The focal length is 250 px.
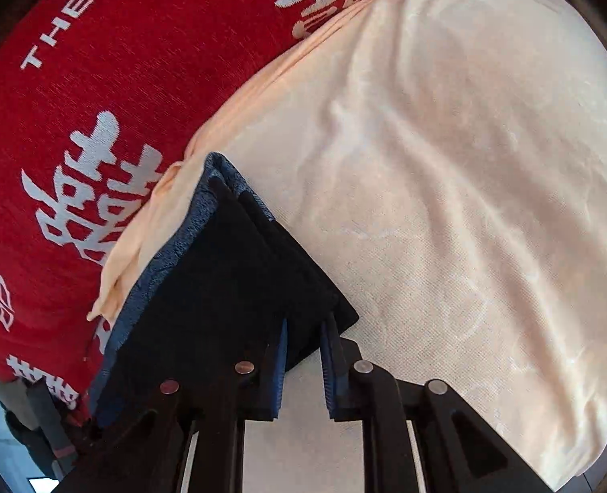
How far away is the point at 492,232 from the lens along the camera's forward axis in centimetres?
12.0

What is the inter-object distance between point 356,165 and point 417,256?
0.08 meters

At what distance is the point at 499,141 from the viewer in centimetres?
12.4

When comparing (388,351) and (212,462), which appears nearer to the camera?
(212,462)

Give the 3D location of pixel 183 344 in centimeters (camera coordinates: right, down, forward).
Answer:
(-9.8, 7.8, 17.4)

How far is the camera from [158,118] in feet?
0.59

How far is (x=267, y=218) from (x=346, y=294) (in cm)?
7.2

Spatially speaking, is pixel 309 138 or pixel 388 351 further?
pixel 309 138

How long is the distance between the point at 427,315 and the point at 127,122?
0.28 m

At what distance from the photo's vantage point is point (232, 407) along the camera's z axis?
0.191ft

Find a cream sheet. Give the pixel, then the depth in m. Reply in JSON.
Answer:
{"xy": [449, 185], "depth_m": 0.138}

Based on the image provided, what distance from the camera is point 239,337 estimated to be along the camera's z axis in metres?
0.15

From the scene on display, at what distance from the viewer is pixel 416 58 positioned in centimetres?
16.0

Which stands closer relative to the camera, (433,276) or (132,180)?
(433,276)

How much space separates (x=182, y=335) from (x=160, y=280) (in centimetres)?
5.6

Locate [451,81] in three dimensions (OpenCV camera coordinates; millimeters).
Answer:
(122, -139, 144)

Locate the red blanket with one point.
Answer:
(128, 85)

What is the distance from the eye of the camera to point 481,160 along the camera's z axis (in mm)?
130

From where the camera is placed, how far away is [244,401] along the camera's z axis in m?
0.06
